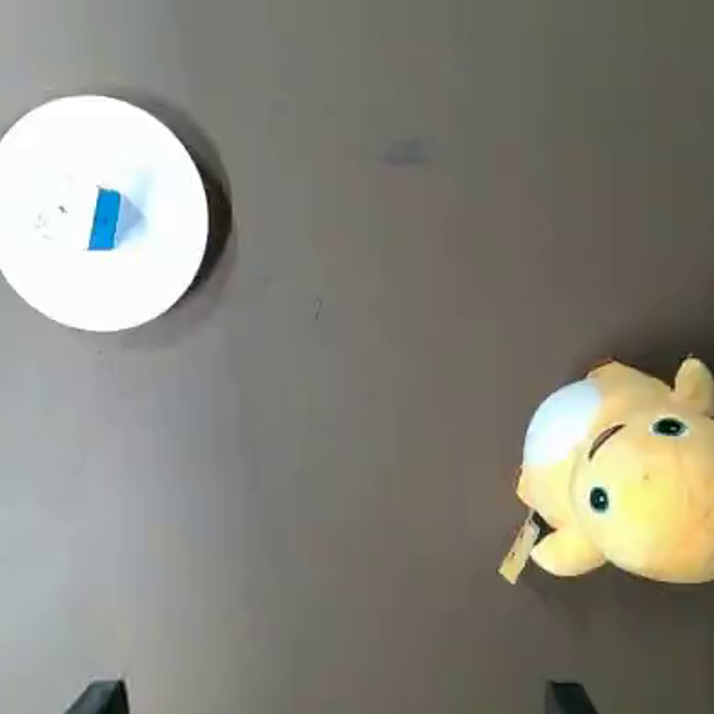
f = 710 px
From the image, the width of the white plate at (53, 273) is estimated at 8 inches.
A straight line from the yellow plush at (644, 480) to the white plate at (53, 273) would be 19 inches long.
The distance from the camera to the white plate at (53, 273) is 23 inches.
